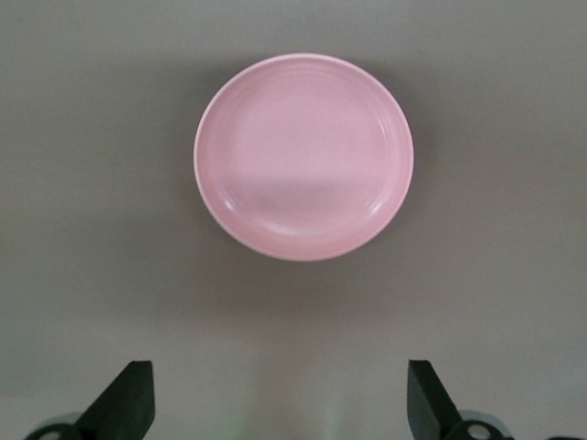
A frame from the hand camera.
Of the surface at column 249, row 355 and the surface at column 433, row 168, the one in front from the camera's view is the surface at column 433, row 168.
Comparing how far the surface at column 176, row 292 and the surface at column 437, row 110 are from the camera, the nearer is the surface at column 437, row 110.
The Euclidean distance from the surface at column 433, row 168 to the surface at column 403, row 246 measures ninety-one millimetres.
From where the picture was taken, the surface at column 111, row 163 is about four hundred sixteen millimetres away.
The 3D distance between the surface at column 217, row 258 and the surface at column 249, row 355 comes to one hundred forty-one millimetres.
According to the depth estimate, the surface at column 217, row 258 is four hundred sixty-six millimetres from the camera.
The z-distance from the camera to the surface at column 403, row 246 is four hundred fifty-eight millimetres.
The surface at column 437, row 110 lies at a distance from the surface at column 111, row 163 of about three hundred eleven millimetres.
